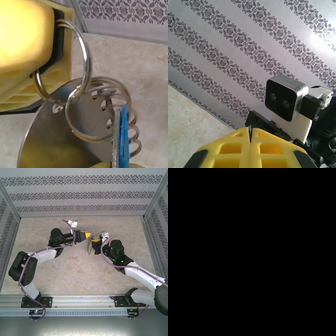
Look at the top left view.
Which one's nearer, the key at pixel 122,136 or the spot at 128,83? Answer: The key at pixel 122,136.
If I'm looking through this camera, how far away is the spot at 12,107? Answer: 109 mm.
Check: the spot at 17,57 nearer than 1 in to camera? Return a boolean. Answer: False
